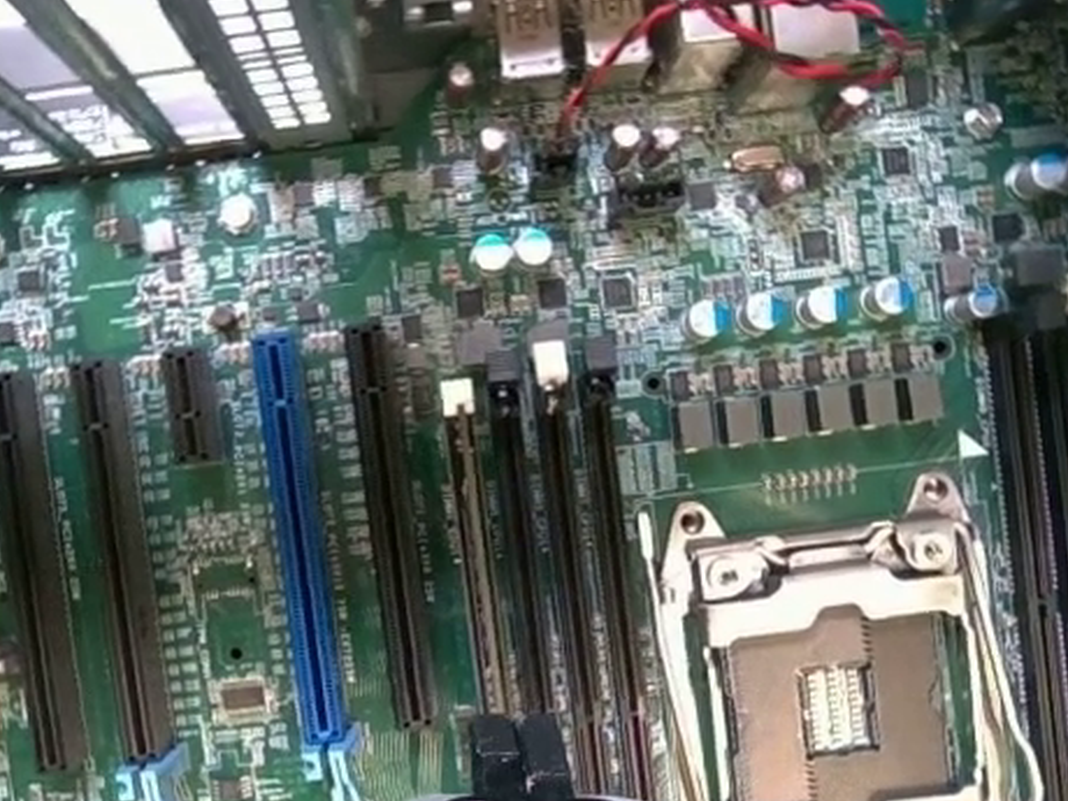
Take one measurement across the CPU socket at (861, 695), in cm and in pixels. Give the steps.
Physical size ≈ 7.5 cm
Edge pixels: (673, 718), (1005, 678)
Size in the image = √((1005 - 673)² + (718 - 678)²) = 334 px
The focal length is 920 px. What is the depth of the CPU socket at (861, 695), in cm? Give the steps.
Depth = focal length · physical size / size in the image = 920 · 7.5 / 334 = 20.7 cm
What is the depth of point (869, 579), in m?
0.200
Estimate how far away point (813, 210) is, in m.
0.206
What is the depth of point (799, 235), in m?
0.206
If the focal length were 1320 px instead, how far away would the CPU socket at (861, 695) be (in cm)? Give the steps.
Depth = focal length · physical size / size in the image = 1320 · 7.5 / 334 = 29.6 cm
